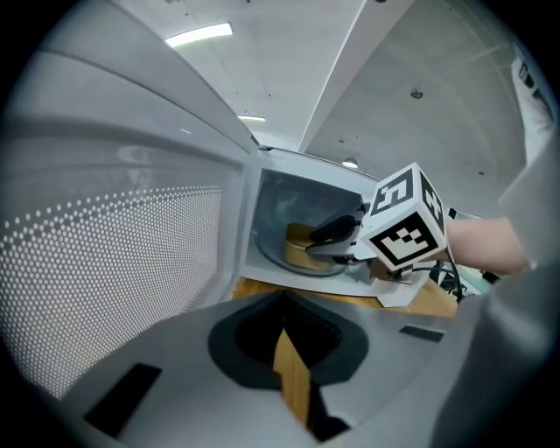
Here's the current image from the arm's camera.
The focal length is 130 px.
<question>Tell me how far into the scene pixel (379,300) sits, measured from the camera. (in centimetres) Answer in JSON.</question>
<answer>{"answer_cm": 24.5}</answer>
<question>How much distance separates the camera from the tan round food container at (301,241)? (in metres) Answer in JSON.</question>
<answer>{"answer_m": 0.346}</answer>
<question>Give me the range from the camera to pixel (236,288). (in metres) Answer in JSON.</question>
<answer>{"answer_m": 0.226}</answer>
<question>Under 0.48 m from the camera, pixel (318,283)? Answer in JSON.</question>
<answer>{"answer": true}</answer>
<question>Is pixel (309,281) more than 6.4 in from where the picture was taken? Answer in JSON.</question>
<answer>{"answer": true}</answer>
